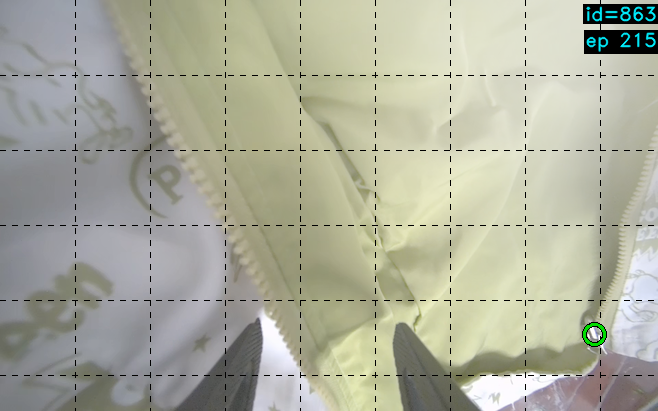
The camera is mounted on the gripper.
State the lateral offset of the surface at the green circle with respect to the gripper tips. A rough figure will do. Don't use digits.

Right by twenty-four centimetres

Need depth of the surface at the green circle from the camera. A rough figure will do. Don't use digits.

Twenty centimetres

